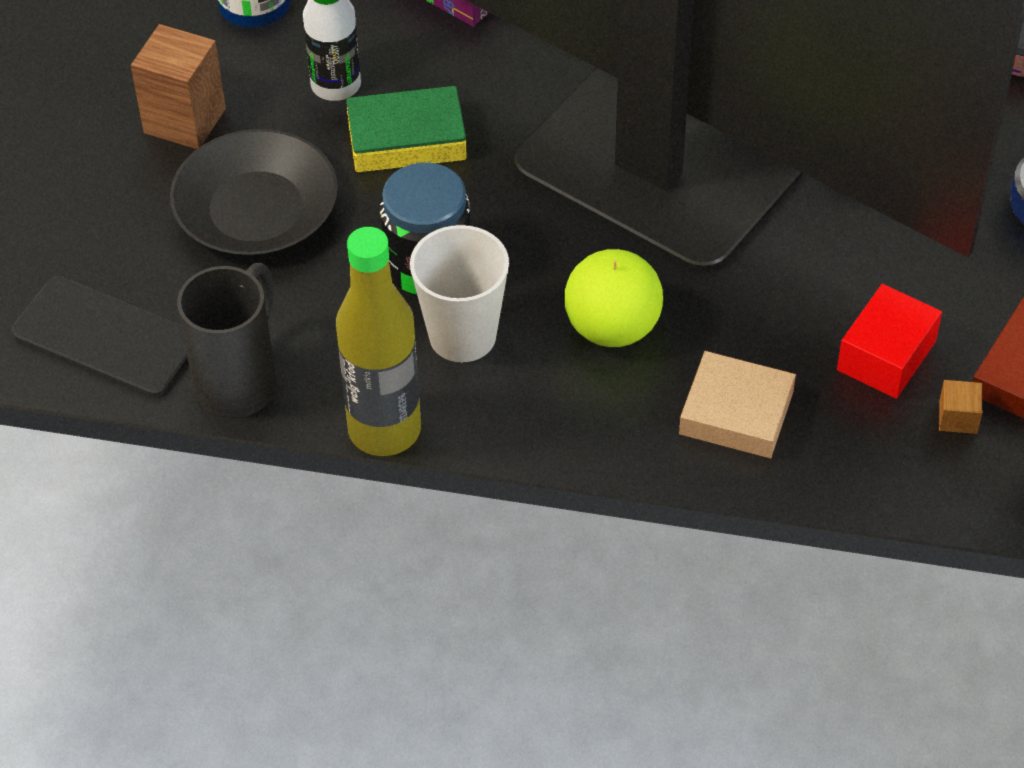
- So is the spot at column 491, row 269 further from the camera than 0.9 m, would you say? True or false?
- True
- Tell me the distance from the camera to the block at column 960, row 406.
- Looks like 1.93 m.
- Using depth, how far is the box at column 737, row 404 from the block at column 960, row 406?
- They're about 0.18 m apart.
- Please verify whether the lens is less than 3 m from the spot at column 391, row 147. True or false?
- True
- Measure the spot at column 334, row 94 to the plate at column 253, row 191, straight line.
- They're about 0.13 m apart.
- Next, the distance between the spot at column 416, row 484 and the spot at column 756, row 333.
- Somewhere around 0.31 m.
